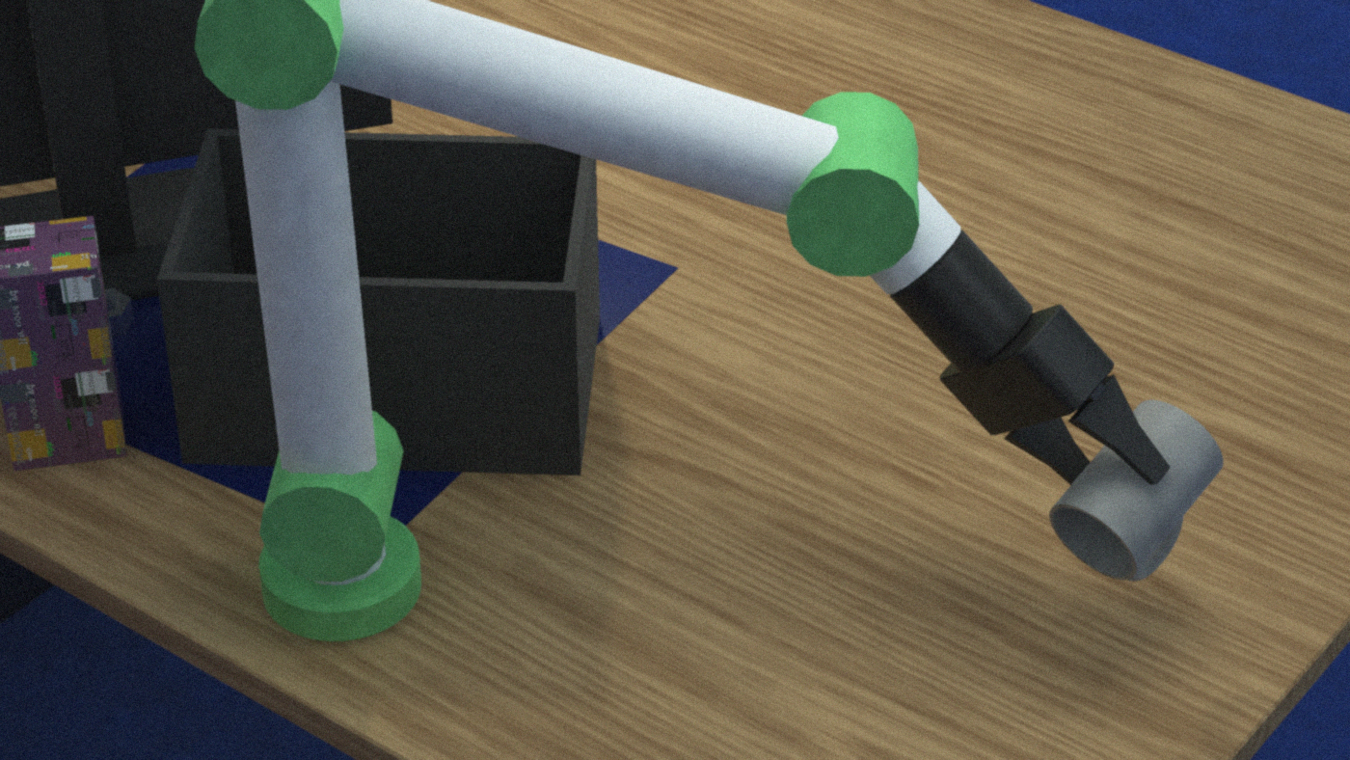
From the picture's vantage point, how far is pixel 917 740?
1913mm

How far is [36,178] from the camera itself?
231.3 centimetres

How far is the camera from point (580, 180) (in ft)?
7.032

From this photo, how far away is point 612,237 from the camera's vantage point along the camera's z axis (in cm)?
238.4

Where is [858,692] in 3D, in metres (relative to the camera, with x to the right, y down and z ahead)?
(0.125, 0.213, 1.950)

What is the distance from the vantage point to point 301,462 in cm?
192.3

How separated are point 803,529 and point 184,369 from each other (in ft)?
1.535

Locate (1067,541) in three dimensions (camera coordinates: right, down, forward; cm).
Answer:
(26.7, 11.0, 194.1)

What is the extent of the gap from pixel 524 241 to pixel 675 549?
31.1 centimetres

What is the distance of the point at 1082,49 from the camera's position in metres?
2.622

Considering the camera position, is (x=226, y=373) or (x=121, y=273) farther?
(x=121, y=273)

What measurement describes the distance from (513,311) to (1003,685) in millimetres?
436

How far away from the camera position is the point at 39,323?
2.065m

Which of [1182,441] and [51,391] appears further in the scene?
[51,391]

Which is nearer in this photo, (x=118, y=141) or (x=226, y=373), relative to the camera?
(x=226, y=373)

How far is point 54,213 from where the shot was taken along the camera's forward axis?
2395 mm

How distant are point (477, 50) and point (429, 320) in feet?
1.118
